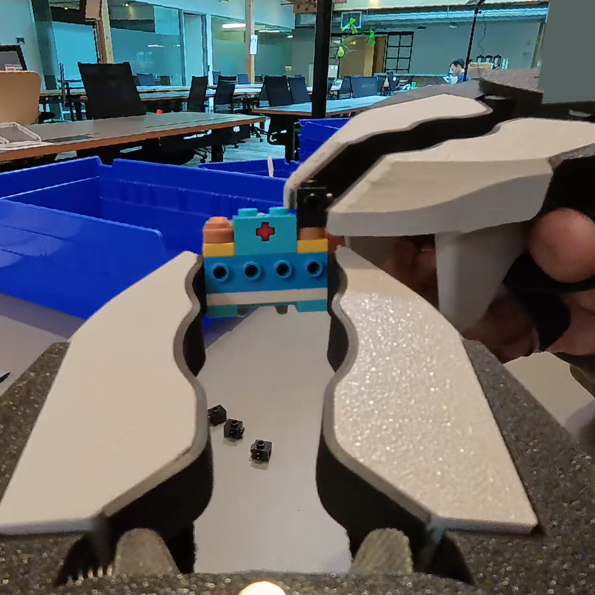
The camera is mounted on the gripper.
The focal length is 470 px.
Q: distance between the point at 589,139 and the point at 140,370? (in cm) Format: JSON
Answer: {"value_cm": 12.9}
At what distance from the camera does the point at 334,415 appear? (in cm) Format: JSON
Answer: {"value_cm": 7.8}
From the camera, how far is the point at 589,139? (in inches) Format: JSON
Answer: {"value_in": 5.2}
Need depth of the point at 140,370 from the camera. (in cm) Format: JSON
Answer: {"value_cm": 8.5}
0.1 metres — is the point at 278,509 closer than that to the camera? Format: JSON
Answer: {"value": false}
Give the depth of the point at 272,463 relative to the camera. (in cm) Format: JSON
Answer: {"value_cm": 27.5}
